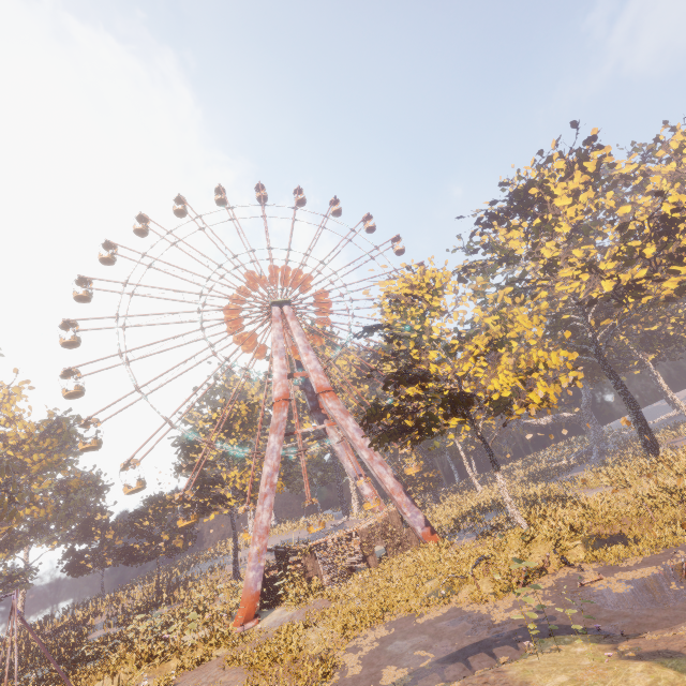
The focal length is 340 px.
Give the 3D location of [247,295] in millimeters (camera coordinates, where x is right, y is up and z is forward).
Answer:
(-11703, 5819, 41844)

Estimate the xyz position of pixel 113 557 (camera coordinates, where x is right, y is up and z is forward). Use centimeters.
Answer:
(-3157, -2951, 4709)

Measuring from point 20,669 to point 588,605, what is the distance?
43.9 meters

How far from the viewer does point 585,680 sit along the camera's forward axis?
8.20m

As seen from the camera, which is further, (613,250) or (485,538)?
(613,250)

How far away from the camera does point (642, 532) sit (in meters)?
17.8

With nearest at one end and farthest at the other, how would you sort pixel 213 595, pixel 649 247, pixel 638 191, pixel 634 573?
1. pixel 634 573
2. pixel 649 247
3. pixel 213 595
4. pixel 638 191

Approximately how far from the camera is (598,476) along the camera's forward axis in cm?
3416

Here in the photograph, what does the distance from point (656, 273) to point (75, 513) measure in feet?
235

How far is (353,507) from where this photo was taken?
66.1 metres

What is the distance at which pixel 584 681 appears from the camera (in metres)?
8.18

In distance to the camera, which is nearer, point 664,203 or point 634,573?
point 634,573

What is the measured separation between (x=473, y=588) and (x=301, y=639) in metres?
8.88

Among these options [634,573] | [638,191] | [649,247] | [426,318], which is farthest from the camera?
[638,191]

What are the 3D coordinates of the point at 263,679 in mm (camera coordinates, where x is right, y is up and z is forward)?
(-3214, -13524, 13805)

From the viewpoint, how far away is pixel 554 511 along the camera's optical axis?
23188mm

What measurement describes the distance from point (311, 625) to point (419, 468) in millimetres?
18807

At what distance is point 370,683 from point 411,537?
62.8ft

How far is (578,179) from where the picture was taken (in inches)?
1280

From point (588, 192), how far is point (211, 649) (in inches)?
1841

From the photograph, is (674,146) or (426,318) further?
(674,146)

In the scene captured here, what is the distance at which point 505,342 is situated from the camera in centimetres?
2069

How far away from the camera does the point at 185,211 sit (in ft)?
147
